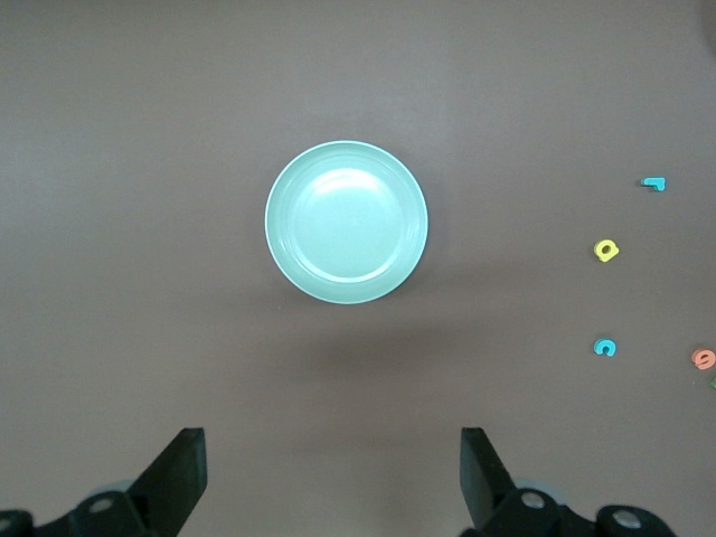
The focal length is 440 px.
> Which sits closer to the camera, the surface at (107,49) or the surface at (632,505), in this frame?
The surface at (107,49).
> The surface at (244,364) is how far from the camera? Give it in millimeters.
586 mm.
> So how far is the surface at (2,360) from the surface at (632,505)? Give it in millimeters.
903 mm.
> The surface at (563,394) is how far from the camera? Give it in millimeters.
579 mm.
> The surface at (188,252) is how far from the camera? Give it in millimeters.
562 mm.
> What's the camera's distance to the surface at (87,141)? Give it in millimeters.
541 mm.
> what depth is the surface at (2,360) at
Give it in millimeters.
598 mm.
